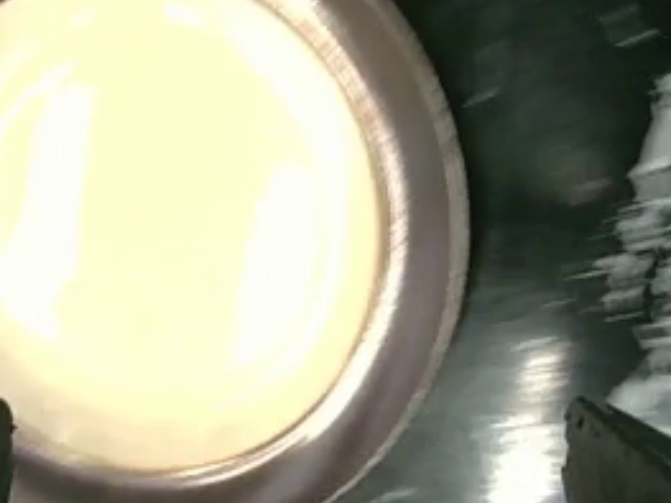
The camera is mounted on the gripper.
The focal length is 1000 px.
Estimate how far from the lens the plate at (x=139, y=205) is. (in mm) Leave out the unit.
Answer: 337
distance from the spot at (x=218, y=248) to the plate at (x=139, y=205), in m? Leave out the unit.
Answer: 0.03
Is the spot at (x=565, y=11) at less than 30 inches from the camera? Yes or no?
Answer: yes
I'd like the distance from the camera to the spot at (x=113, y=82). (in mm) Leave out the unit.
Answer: 332
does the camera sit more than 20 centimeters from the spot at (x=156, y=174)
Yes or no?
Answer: yes
